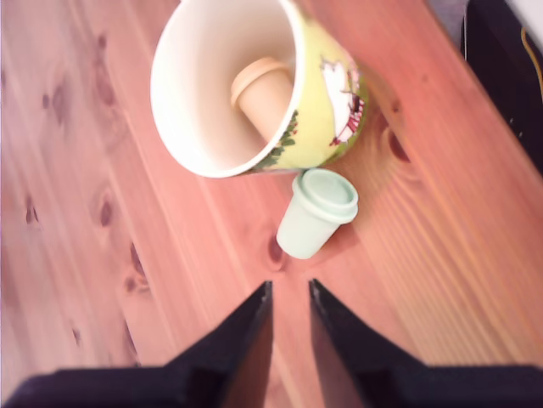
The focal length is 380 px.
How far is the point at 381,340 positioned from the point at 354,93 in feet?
0.432

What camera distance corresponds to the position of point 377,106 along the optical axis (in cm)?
20.4

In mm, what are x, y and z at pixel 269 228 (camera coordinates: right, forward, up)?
(-3, 248, -13)

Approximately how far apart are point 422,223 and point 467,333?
57mm

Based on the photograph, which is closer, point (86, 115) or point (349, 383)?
point (349, 383)

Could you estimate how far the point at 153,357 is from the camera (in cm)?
32.3

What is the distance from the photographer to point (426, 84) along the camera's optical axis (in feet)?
0.623

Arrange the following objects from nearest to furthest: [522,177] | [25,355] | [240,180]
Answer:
[522,177] → [240,180] → [25,355]

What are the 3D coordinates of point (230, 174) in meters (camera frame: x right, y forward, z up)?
(-0.019, 0.162, 0.014)

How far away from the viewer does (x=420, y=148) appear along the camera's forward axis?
7.60 inches

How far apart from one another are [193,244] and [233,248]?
0.040 metres

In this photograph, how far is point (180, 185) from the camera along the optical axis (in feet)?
0.962

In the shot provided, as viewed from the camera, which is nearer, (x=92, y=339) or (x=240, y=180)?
(x=240, y=180)

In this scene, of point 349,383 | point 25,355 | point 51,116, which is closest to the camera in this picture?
point 349,383

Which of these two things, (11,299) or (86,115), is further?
(11,299)

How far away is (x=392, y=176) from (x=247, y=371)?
14.6 cm

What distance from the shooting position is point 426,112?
0.625ft

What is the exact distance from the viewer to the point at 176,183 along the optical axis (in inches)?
11.61

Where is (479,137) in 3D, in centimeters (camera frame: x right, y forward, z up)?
(9.5, 17.8, 3.2)

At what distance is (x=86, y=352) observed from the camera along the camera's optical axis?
383 mm

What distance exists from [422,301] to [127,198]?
249mm

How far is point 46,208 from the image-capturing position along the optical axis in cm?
41.1

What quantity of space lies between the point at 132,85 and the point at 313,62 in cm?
22.3
